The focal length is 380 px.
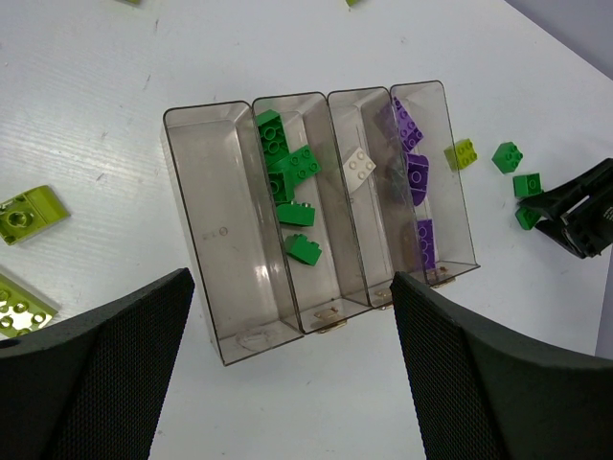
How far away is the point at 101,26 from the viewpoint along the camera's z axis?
0.342 m

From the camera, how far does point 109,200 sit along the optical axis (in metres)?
0.346

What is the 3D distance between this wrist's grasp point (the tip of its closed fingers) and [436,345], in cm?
6.5

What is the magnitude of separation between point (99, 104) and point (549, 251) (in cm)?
65.2

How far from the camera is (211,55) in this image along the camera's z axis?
0.382 m

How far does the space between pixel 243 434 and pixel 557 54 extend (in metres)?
0.726

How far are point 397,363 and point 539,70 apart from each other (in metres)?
0.505

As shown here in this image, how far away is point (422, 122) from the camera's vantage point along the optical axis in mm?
469

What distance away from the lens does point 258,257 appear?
0.403 metres

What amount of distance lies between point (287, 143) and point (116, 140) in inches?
6.78

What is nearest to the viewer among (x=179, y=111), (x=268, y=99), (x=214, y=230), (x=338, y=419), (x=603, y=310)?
(x=179, y=111)

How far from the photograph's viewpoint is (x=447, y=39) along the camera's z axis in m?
0.509

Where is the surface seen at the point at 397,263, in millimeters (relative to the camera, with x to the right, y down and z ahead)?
(115, 38, 465)

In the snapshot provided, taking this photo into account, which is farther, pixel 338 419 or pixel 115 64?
pixel 338 419

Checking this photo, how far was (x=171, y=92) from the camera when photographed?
368mm

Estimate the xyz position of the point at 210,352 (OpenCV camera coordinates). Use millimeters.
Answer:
(-98, 123, 385)

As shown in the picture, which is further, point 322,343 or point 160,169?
point 322,343

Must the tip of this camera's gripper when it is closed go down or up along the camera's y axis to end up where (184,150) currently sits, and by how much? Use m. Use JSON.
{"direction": "up", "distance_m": 0.099}

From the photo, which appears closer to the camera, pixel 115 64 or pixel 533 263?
pixel 115 64

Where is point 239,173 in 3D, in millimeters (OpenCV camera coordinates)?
(-69, -61, 395)

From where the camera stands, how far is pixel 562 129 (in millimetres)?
609

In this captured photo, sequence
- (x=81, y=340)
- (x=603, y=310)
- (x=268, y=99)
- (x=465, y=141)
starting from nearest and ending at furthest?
(x=81, y=340) < (x=268, y=99) < (x=465, y=141) < (x=603, y=310)

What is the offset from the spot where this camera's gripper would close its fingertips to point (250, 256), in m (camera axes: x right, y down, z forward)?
(-0.052, 0.008, 0.251)

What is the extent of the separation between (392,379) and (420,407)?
1.285ft

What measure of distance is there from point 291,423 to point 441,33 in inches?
20.94

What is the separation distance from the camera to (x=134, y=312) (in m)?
0.102

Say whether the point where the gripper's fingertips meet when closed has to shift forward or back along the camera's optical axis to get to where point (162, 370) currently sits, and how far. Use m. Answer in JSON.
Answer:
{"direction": "back", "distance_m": 0.028}
